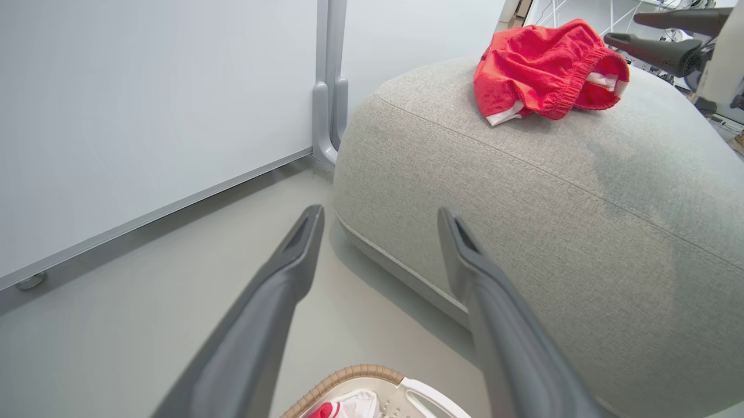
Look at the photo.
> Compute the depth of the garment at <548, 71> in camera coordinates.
The scene depth at the garment at <548, 71> is 0.303 m.
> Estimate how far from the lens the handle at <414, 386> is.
The distance between the lens and the handle at <414, 386> is 0.265 m.
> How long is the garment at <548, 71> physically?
From one end to the other, the garment at <548, 71> is roughly 0.161 m.
